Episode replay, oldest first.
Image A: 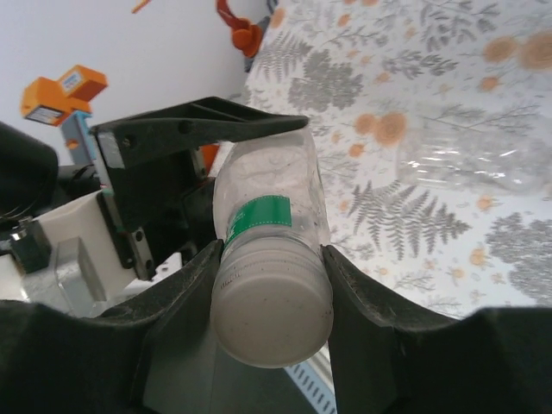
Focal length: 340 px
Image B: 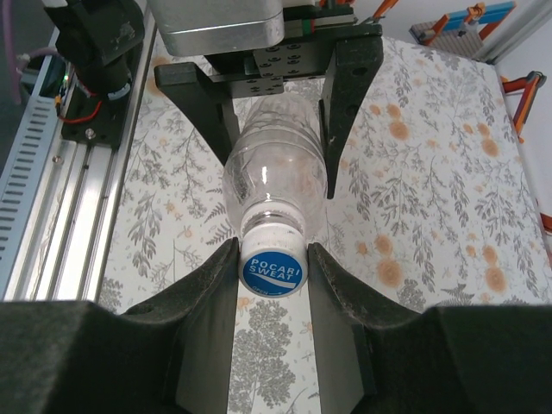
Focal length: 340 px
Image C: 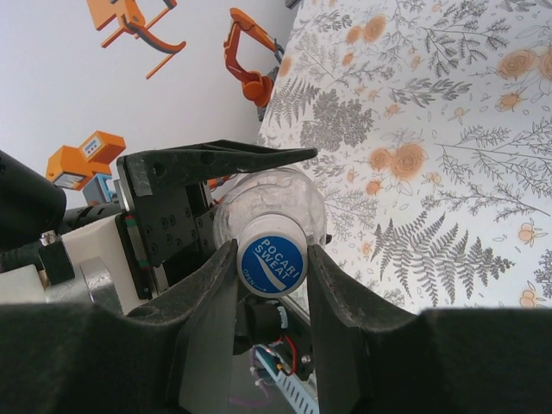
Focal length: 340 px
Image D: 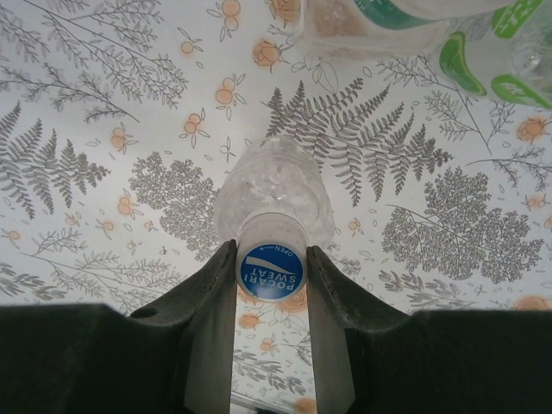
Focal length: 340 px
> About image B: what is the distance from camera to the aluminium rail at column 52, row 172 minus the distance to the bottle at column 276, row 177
24 cm.
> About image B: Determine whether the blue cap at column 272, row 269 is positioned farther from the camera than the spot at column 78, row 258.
No.
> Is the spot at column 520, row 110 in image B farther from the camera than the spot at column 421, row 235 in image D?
Yes.
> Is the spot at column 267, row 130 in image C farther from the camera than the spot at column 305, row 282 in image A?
Yes.
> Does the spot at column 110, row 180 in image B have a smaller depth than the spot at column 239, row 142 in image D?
No.
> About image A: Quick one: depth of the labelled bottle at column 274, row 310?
11 cm.
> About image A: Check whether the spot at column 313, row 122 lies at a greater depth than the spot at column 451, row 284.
Yes.
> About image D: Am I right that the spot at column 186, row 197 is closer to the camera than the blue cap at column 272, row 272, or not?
No.
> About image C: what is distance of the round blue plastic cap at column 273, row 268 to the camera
13 cm.
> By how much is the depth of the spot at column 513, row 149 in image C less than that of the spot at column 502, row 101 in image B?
40 cm.
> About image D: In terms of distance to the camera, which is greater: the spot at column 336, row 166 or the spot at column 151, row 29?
The spot at column 336, row 166.
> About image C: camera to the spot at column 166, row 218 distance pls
20 cm.
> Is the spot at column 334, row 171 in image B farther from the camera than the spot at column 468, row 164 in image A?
No.
